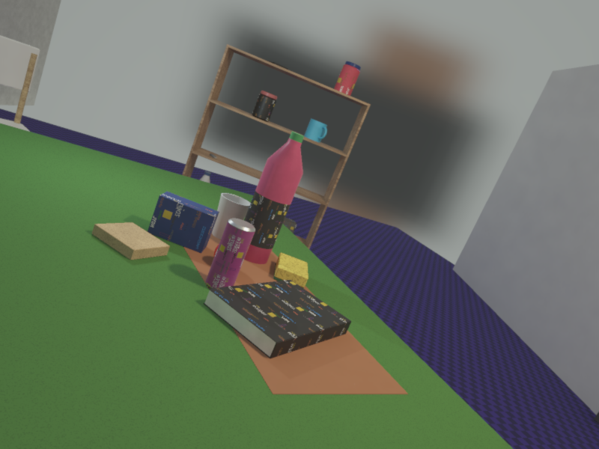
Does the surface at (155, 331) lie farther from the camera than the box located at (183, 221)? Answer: No.
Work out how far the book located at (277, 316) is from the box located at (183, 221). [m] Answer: 0.335
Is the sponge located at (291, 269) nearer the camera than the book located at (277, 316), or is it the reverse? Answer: book
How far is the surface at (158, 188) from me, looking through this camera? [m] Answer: 1.372
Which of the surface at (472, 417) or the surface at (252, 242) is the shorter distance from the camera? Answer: surface at (472, 417)
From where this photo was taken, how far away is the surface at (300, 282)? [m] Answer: 1.042
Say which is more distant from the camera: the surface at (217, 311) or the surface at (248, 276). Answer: surface at (248, 276)
